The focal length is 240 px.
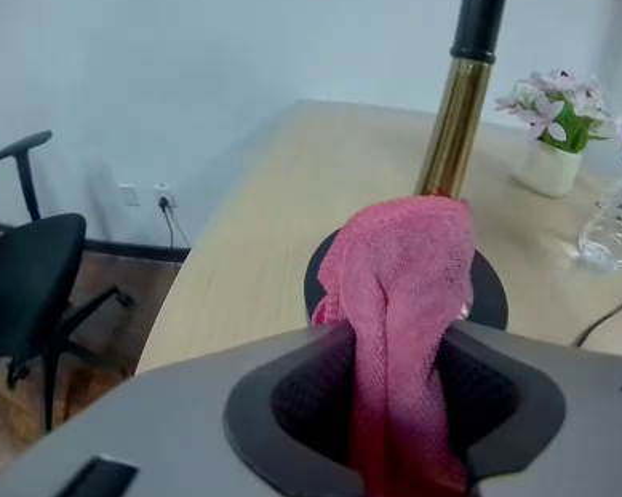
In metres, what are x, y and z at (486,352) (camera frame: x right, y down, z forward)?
(0.053, 0.036, 0.062)

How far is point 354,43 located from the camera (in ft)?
1.755

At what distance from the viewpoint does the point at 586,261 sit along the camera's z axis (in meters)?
0.154

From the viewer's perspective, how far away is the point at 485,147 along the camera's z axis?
39.6 cm

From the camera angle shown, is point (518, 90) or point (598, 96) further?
point (518, 90)

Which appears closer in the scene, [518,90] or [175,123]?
[518,90]

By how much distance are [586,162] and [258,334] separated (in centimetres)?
92.6

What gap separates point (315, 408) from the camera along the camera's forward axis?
83mm

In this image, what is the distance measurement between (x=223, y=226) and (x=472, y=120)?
21.2 centimetres

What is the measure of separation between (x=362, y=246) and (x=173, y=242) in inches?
47.47

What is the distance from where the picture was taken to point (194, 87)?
66.9cm

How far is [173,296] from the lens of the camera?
0.171 m

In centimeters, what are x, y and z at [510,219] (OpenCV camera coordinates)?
(22.9, -2.6, 21.6)

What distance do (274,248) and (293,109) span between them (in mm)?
491

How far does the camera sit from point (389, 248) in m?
0.095

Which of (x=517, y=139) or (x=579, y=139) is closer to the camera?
(x=579, y=139)

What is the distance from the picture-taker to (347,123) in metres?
0.465

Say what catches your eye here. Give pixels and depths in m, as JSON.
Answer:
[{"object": "lamp", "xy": [474, 67], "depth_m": 0.054}, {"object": "pink cloth", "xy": [400, 323], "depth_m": 0.090}]
